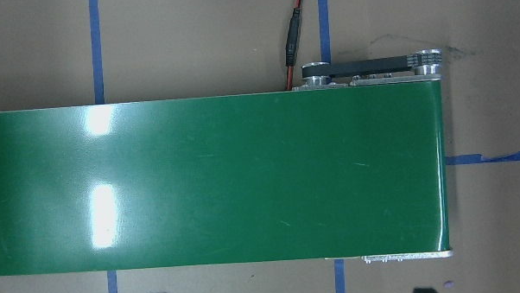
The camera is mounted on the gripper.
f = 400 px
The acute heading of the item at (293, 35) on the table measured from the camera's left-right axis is 83 degrees.
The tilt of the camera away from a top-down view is 2 degrees.
